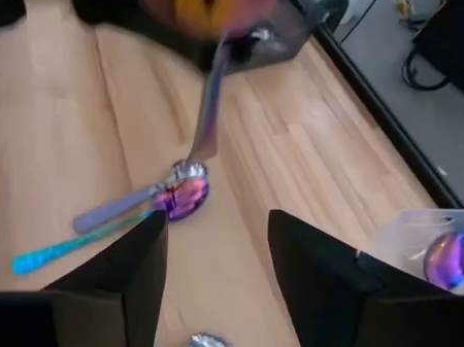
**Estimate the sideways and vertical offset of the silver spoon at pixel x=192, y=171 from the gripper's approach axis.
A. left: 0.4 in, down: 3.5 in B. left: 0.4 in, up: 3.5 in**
A

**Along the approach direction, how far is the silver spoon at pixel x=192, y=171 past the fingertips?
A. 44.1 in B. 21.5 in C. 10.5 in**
C

